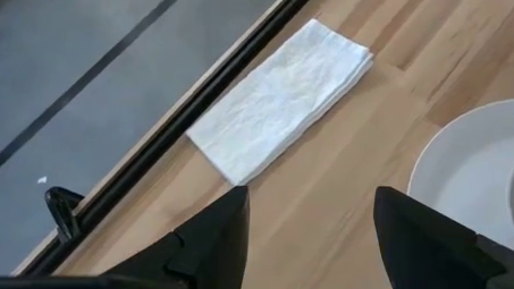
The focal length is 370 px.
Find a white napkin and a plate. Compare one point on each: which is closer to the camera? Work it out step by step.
White napkin: at (250, 127), depth ≈ 46.0 cm
Plate: at (471, 154), depth ≈ 39.6 cm
Comparison: 39.6 < 46.0
Closer to the camera: plate
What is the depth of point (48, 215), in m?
1.496
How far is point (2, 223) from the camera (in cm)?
152.5
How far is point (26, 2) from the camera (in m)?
2.198
